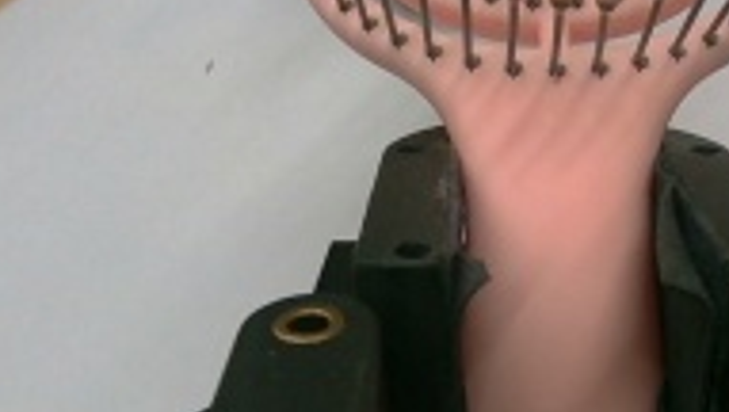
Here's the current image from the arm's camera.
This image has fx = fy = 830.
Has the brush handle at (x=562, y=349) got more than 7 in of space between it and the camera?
nope

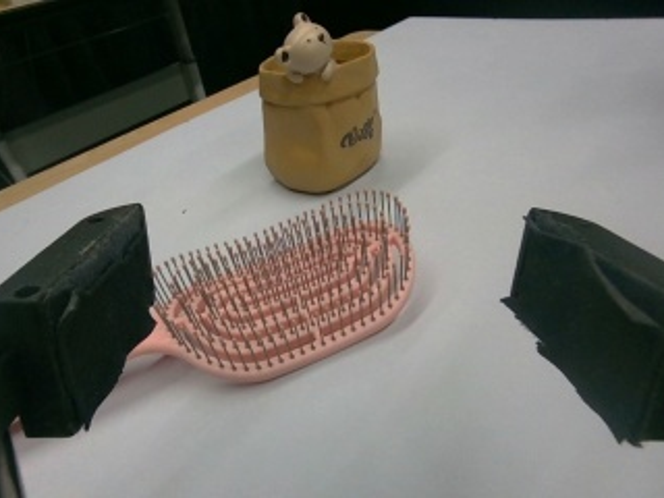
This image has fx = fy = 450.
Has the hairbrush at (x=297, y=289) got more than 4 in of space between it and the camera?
yep

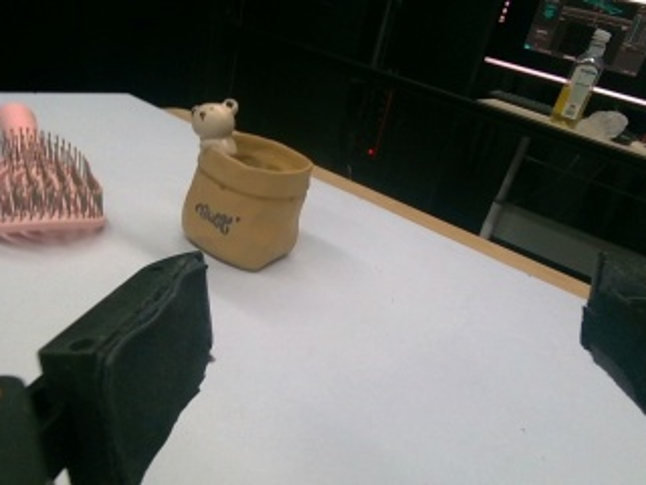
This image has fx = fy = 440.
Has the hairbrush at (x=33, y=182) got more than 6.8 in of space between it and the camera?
yep

